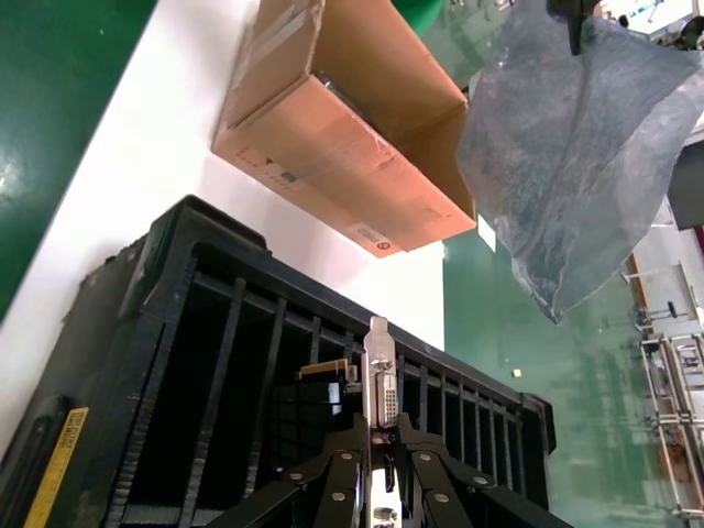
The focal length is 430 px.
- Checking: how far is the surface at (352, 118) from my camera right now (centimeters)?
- About 42.7 cm
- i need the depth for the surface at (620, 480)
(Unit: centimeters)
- About 380.5 cm
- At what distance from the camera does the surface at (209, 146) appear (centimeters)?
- About 49.0 cm
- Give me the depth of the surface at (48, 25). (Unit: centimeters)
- About 109.1 cm
